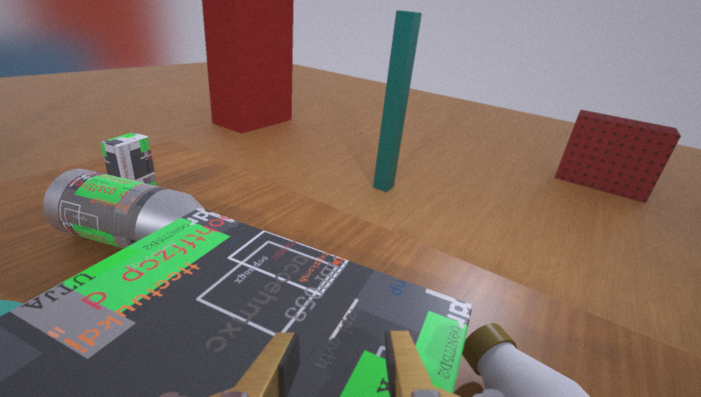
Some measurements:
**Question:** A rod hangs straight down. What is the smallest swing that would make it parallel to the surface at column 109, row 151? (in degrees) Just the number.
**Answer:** 0

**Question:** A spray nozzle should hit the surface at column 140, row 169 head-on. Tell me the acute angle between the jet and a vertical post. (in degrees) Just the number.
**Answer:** 90

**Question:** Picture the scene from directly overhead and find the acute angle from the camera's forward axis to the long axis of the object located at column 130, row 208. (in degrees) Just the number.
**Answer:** 77

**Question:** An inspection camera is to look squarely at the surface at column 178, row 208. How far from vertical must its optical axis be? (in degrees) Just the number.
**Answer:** 31

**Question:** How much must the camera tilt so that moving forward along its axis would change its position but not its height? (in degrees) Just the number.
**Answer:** 28

